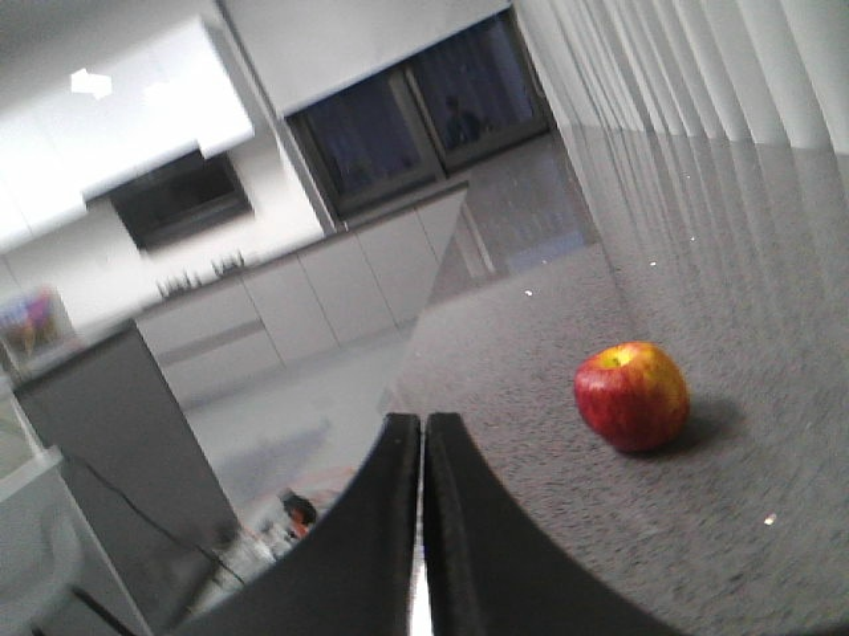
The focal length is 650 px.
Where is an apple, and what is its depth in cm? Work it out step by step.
Pixel: (632, 398)
Opposite edges: (610, 347), (655, 447)
Apparent size = sqrt((655 - 610)**2 + (447 - 347)**2) = 110 px
Actual size ~ 7.3 cm
Depth = focal length * actual size / apparent size = 650 * 7.3 / 110 = 43.1 cm
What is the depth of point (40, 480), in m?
1.440
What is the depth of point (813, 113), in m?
1.009
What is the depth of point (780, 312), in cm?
55.4
